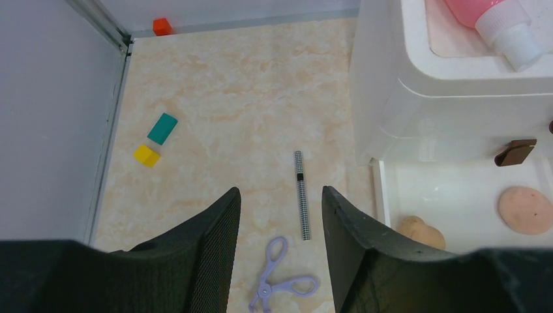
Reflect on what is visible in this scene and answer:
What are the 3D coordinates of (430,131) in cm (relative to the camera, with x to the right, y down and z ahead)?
(13.3, -2.2, 25.0)

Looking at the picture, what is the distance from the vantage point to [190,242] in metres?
0.07

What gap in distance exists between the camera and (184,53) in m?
0.52

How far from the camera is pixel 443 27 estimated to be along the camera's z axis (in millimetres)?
190

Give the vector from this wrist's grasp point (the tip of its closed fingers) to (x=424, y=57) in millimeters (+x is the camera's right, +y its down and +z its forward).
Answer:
(91, -82, 27)

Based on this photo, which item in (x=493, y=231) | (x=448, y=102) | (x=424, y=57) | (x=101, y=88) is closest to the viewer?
(x=424, y=57)

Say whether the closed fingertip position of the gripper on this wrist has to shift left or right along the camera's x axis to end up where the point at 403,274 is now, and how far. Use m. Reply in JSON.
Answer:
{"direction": "right", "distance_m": 0.022}

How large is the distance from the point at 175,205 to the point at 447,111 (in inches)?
14.94

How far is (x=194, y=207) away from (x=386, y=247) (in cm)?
39.5

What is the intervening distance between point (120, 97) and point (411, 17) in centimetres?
51.5

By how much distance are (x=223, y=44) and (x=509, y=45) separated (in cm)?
45.1

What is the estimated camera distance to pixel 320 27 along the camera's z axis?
501 millimetres

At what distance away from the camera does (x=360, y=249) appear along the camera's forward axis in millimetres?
75

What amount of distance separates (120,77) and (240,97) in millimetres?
272

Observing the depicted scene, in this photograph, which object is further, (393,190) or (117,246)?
(117,246)

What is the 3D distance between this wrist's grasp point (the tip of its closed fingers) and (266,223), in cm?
26.9

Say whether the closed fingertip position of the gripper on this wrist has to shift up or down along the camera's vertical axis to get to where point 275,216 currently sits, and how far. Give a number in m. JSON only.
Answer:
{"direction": "down", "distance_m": 0.067}

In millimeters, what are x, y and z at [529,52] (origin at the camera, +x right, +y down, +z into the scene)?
(142, -59, 159)

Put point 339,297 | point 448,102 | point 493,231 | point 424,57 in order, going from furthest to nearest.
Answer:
1. point 493,231
2. point 448,102
3. point 424,57
4. point 339,297

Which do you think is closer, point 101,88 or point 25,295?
point 25,295

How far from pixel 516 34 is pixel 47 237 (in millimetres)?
584

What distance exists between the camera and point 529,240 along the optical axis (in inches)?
13.74

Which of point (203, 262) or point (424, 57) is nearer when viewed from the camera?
point (203, 262)

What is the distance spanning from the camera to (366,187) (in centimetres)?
40.4

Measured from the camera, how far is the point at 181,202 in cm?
43.2

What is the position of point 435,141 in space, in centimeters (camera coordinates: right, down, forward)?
(15.0, -1.4, 27.2)

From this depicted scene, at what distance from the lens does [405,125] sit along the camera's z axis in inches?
9.57
